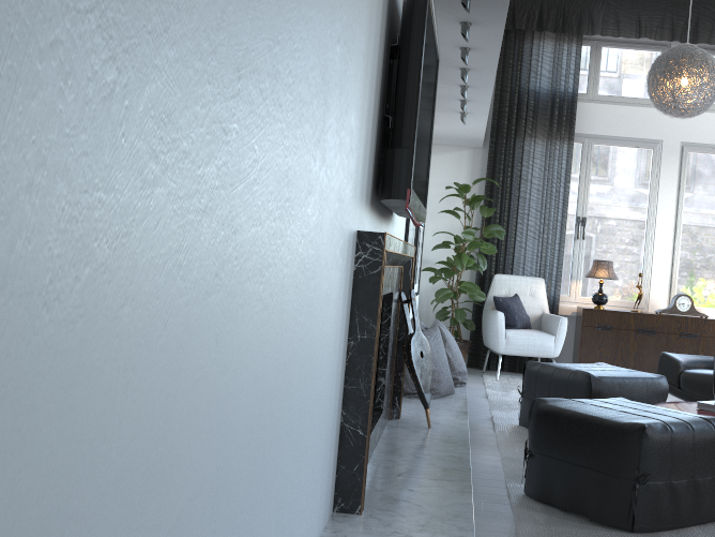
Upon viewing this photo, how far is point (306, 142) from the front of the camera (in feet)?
5.48

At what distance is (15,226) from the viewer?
63 cm

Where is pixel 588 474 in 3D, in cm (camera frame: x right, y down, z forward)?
(80, 72, 326)

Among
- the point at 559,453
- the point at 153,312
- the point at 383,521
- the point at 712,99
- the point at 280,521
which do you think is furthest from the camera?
the point at 712,99

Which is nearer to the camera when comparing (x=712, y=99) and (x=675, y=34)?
(x=712, y=99)

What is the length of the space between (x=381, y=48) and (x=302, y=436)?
1325 mm

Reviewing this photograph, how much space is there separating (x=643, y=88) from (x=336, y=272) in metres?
6.48

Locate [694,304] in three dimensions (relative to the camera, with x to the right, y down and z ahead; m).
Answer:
(2.73, 0.30, 7.53)

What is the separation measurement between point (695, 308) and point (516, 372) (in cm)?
156

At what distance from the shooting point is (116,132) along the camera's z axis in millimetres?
782

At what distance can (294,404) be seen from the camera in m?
1.80

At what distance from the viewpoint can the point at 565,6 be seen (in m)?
7.87

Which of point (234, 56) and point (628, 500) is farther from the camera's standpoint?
point (628, 500)

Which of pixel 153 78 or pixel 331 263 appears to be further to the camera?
pixel 331 263

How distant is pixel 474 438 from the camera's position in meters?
4.72

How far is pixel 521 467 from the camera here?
13.4ft

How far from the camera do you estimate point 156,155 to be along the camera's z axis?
886mm

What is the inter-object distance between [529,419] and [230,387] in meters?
2.48

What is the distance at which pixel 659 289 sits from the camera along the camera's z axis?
26.1 feet

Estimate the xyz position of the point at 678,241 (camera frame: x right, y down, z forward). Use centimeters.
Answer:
(274, -23, 793)

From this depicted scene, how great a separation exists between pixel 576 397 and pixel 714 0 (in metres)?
4.59

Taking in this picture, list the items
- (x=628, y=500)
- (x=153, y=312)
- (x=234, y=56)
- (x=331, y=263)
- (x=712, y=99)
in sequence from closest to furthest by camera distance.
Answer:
(x=153, y=312) < (x=234, y=56) < (x=331, y=263) < (x=628, y=500) < (x=712, y=99)

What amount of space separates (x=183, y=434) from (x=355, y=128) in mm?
1404
